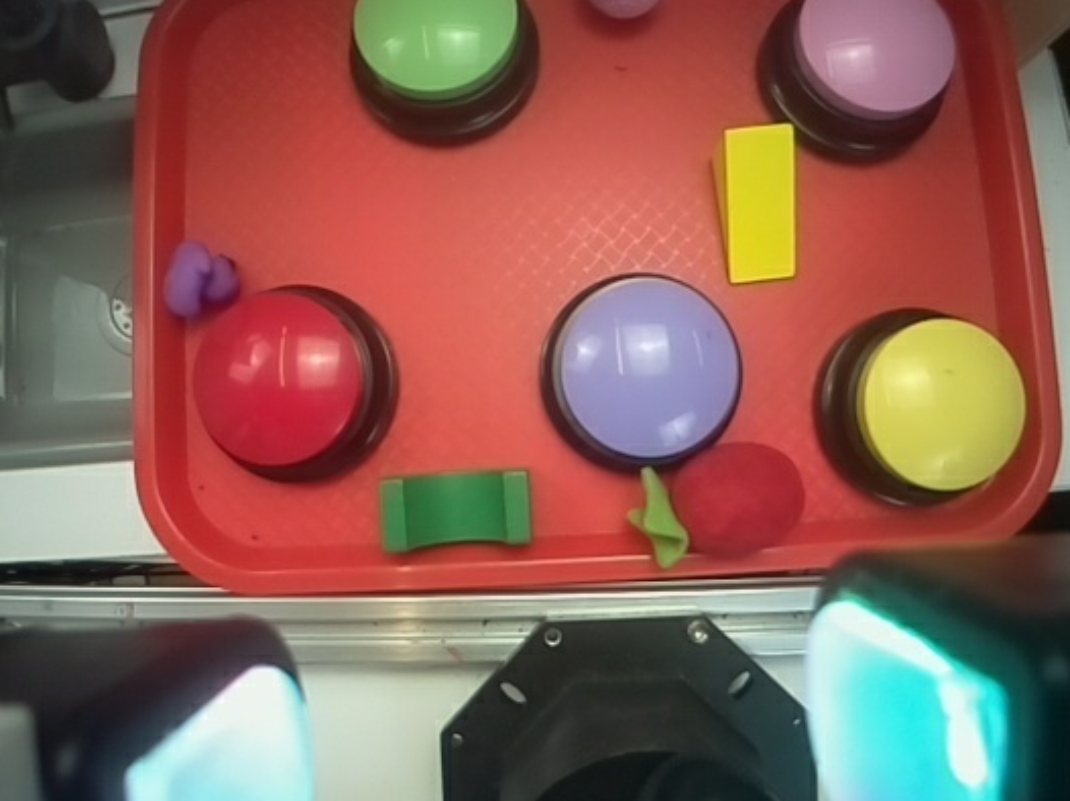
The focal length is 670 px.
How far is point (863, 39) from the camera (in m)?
0.277
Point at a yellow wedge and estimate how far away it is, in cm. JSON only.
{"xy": [759, 200], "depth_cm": 29.2}
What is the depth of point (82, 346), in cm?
30.6
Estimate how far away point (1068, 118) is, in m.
0.320
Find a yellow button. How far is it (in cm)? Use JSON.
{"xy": [938, 405], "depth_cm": 26.8}
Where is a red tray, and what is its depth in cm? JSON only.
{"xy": [560, 208], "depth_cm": 30.8}
